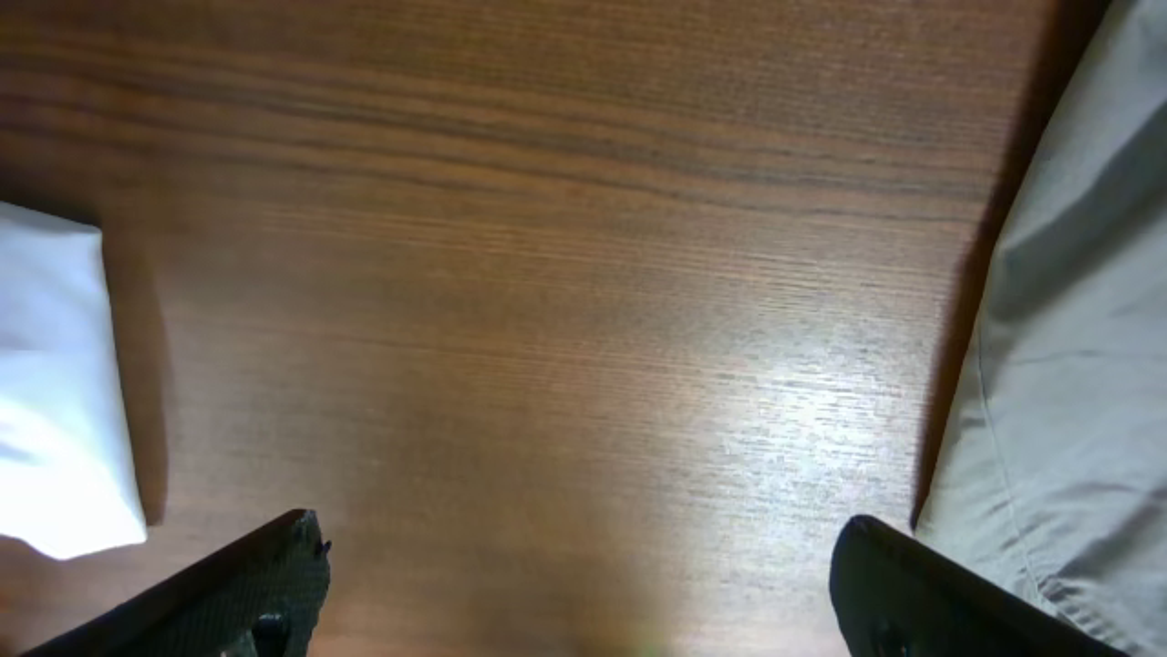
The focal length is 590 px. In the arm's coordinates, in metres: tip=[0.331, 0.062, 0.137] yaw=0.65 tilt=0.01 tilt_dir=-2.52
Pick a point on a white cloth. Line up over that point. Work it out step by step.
White cloth: pixel (70, 510)
Spot straight below the gripper: (585, 258)
Gap right in the picture ≈ -0.229 m
Gap up in the picture ≈ -0.115 m
Picture right, in the arm's axes = (cos(yaw), sin(yaw)) = (cos(0.65), sin(0.65)) = (0.796, 0.605)
Picture up, in the arm's axes = (-sin(yaw), cos(yaw)) = (-0.605, 0.796)
Move = gap right * picture right + gap up * picture up = -0.229 * (0.796, 0.605) + (-0.115) * (-0.605, 0.796) = (-0.113, -0.230) m
Goal = tip + move = (0.331, 0.062) + (-0.113, -0.230) = (0.218, -0.168) m
Distance to move = sqrt((-0.113)^2 + (-0.230)^2) = 0.256 m
Lined up before the move (within 0.02 m)? 0.256 >= 0.02, so no
